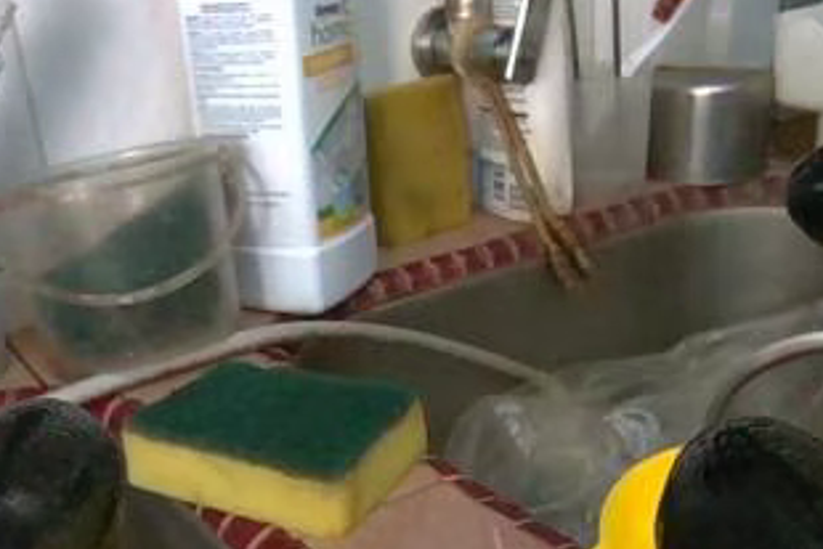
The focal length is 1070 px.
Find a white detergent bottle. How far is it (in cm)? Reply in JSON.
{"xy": [269, 64], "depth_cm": 49.7}
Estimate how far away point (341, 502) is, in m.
0.36
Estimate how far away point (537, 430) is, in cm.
56.3
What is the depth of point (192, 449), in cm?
38.6
